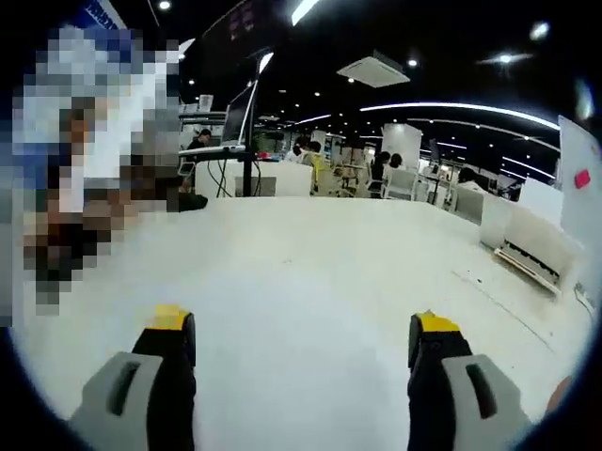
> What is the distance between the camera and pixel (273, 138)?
507.2 centimetres
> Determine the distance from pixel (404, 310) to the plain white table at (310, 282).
11.0 centimetres
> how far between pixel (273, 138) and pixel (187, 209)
529.7 centimetres
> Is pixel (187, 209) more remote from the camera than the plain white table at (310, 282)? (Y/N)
Y
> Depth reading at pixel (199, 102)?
347.2 centimetres
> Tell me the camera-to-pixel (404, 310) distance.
17.6 centimetres
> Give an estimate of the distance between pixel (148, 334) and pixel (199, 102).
505.4 centimetres
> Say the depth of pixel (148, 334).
6.1 centimetres
